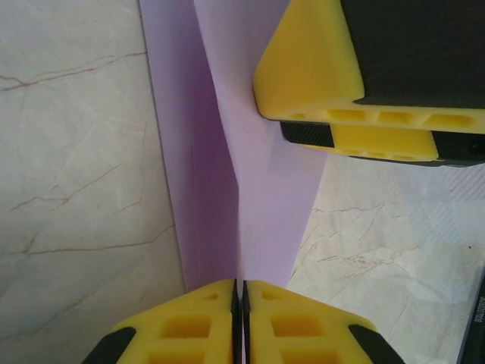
In the eye-in-hand camera, the up/down gap between the gripper's aim and the folded paper seen at (257, 174) is 2.1cm up.
The approach-axis offset between the TCP and the folded paper seen at (257, 174) is 4.4cm.
Relative to the jaws, the side-to-side position of the folded paper seen at (257, 174) is 0.7cm to the right.
